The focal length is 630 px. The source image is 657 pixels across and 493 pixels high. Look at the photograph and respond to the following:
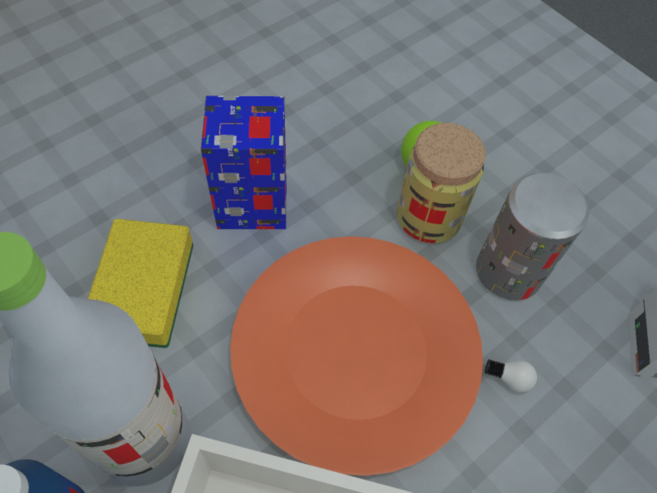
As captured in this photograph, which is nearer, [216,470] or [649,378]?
[216,470]

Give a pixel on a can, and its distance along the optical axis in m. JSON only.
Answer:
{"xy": [530, 235], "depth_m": 0.512}

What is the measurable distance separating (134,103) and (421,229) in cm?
35.7

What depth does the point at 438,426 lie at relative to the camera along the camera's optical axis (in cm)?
53.0

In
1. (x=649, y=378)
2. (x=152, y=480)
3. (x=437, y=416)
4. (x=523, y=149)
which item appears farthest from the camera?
(x=523, y=149)

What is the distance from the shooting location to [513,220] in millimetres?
519

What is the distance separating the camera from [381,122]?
2.351ft

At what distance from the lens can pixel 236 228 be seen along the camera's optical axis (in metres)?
0.634

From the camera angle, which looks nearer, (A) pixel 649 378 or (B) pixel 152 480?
(B) pixel 152 480

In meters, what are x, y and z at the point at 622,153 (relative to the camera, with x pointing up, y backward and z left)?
(0.104, -0.708, -0.328)

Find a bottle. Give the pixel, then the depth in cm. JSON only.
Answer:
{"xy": [88, 373], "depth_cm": 33.6}

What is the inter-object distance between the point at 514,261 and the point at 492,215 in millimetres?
117

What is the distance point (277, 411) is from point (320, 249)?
16.1cm

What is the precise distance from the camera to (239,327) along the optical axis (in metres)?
0.567

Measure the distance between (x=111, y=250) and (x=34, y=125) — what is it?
0.215 meters

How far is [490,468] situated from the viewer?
0.528 metres

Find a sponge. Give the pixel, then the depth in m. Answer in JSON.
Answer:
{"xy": [144, 274], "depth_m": 0.569}

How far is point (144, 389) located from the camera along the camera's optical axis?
382 millimetres

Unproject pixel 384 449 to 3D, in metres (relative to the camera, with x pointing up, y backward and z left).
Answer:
(-0.167, -0.520, -0.046)

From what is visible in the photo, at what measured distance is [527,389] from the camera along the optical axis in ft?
1.797

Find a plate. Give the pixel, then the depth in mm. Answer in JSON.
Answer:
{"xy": [356, 356], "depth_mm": 569}
